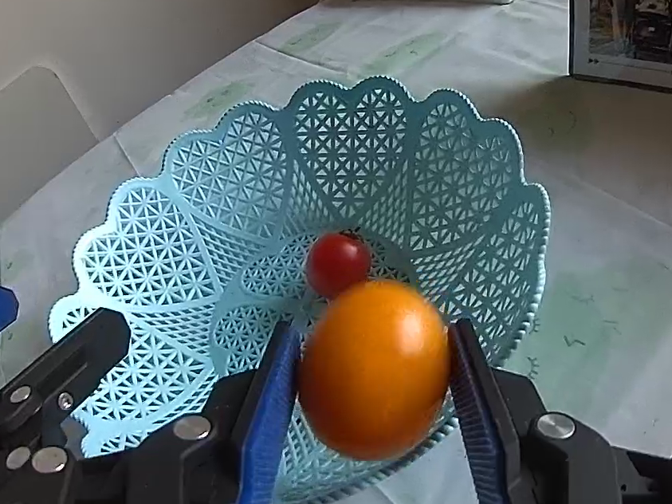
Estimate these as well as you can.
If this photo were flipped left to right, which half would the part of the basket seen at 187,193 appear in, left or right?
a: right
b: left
a

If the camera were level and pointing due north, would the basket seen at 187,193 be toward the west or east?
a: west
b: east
a

